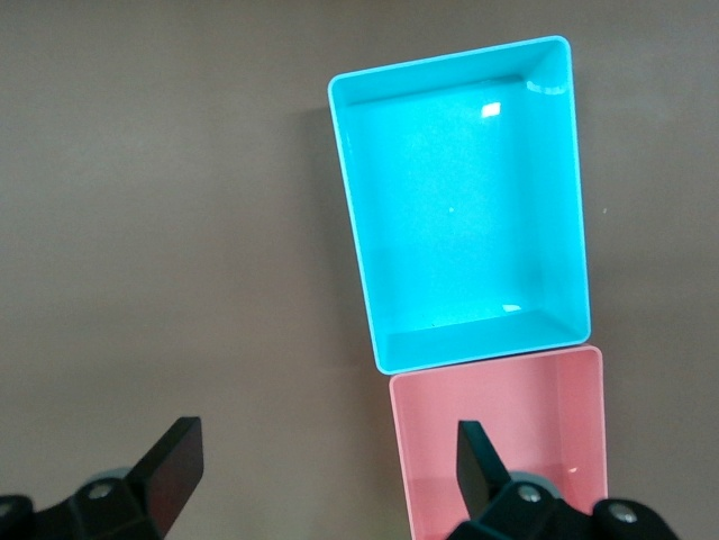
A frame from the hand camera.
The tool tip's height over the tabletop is 41.1 cm.
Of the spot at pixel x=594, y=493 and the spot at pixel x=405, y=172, the spot at pixel x=594, y=493 is higher.
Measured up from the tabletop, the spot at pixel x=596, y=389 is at 9.3 cm.
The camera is 56.1 cm above the tabletop.
